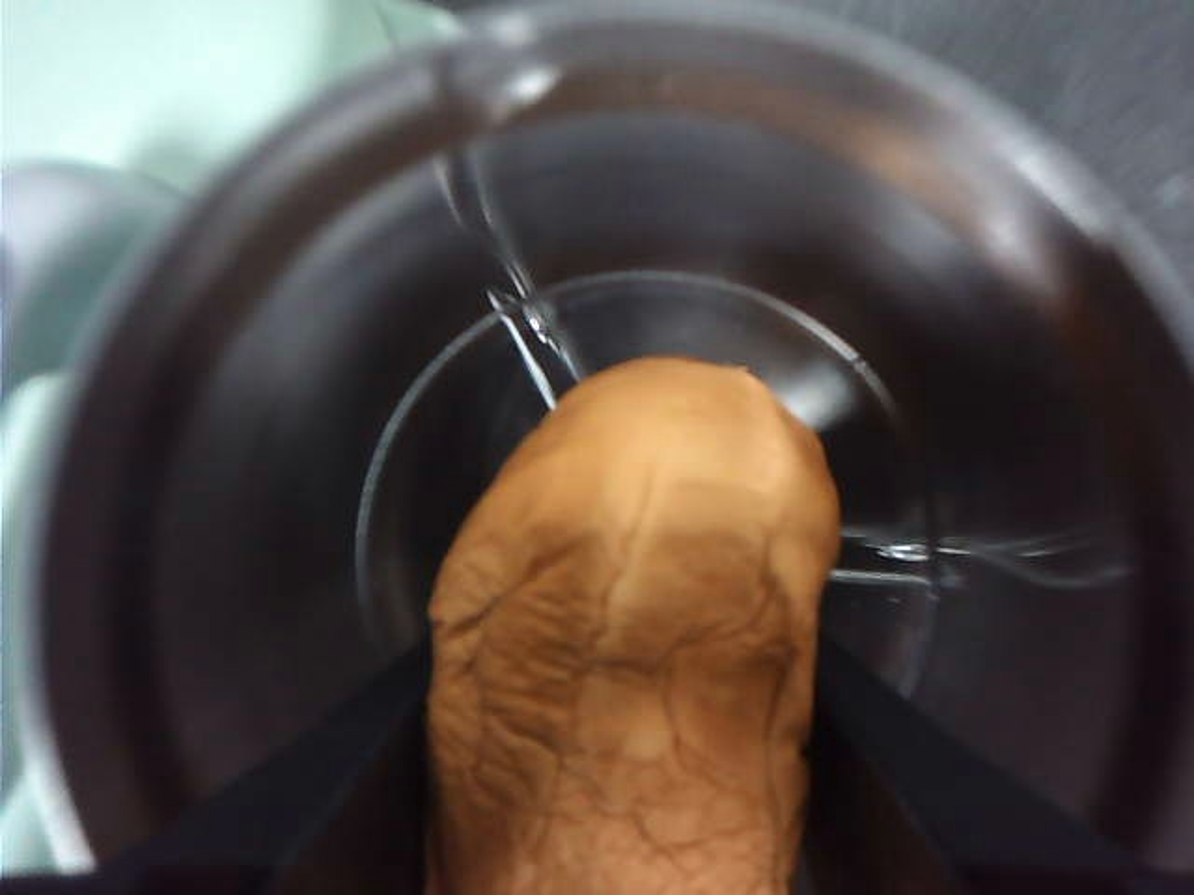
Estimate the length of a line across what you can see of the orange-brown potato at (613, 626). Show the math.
Real size ≈ 4.6 cm
Edge pixels: (431, 626), (816, 626)
Size in the image = 816 - 431 = 385 px
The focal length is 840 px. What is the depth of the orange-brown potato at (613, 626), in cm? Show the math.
Distance from the camera = focal length * real size / size in the image = 840 * 4.6 / 385 = 10.0 cm
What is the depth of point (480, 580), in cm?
10.0
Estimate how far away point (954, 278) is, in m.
0.141
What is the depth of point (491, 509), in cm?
10.4
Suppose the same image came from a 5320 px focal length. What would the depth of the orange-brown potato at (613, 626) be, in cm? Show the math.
Distance from the camera = focal length * real size / size in the image = 5320 * 4.6 / 385 = 63.6 cm
